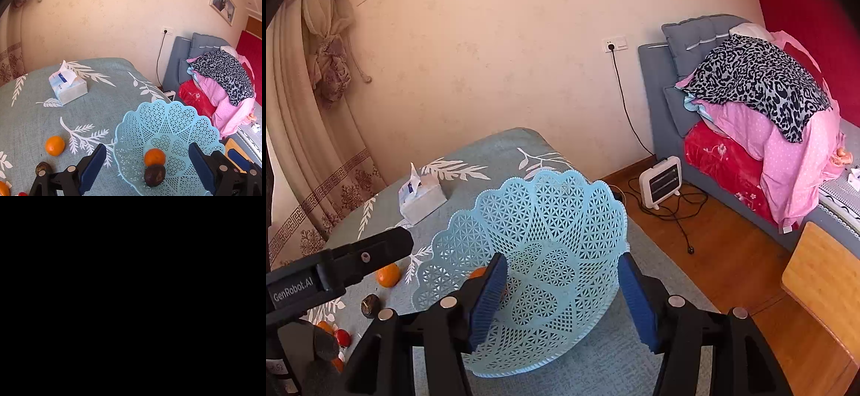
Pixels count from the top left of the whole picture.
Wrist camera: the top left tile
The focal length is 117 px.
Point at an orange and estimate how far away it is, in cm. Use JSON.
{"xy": [154, 156], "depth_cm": 19.0}
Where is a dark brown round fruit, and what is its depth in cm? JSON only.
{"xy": [154, 175], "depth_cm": 16.2}
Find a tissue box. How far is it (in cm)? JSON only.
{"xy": [68, 88], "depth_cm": 24.8}
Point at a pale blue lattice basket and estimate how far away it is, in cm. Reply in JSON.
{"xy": [168, 120], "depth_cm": 27.2}
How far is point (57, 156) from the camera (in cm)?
17.0
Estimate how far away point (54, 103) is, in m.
0.252
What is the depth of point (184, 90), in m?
1.373
